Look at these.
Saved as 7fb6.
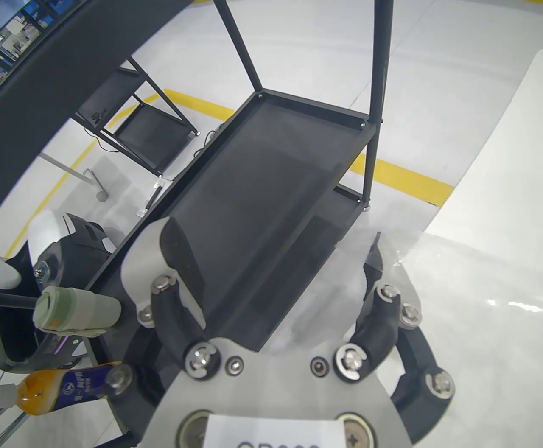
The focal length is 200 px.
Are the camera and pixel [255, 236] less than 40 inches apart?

Yes.

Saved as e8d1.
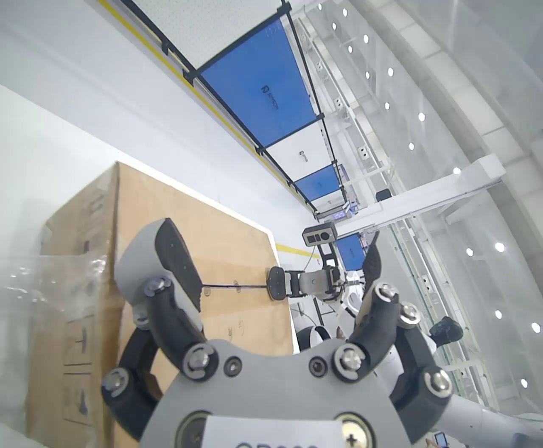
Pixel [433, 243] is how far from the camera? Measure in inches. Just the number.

279.8

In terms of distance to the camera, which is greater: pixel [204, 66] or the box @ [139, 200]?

pixel [204, 66]

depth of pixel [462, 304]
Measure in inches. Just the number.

257.7

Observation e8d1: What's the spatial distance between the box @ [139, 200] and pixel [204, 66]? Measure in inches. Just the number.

93.0

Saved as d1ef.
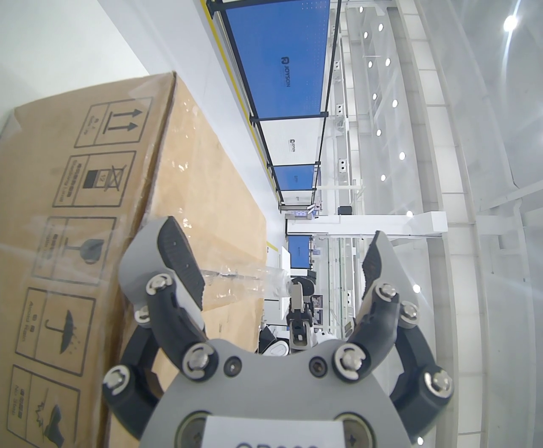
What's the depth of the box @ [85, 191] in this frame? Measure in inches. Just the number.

3.9

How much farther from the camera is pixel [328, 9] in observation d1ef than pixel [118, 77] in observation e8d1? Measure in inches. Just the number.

18.6

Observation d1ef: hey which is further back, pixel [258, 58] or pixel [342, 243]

pixel [342, 243]

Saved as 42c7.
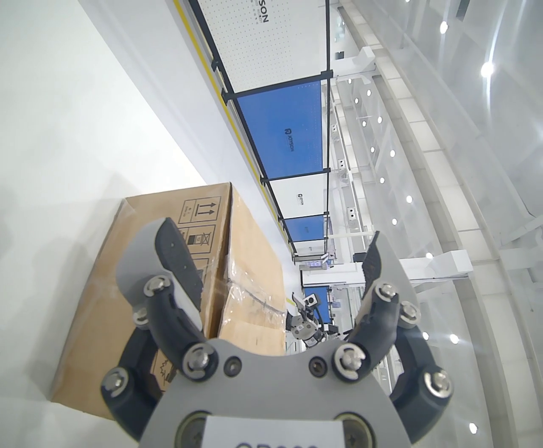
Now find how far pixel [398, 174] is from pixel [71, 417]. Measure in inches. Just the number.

364.9

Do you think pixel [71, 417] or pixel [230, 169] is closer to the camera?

pixel [71, 417]

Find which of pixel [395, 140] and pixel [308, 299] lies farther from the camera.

pixel [395, 140]

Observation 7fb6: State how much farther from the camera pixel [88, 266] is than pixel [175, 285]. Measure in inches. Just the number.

28.3

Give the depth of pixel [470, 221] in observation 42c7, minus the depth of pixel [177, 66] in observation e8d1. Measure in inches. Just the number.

151.3

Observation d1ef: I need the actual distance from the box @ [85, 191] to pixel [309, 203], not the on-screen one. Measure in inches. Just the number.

261.5

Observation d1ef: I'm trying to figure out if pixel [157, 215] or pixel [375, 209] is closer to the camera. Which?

pixel [157, 215]

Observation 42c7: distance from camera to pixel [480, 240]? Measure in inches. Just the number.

216.2

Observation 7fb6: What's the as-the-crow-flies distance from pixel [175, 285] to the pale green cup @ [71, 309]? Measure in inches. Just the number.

19.4

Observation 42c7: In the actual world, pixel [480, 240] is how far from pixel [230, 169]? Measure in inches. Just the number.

286.8

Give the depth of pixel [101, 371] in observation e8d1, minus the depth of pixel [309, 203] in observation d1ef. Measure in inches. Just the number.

-255.2

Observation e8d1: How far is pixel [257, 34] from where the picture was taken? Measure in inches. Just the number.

70.0

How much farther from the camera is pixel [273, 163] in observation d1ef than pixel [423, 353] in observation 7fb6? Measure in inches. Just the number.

160.3

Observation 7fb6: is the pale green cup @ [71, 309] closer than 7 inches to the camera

No.

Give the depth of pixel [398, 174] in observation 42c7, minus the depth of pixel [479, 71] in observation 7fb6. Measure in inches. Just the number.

272.9

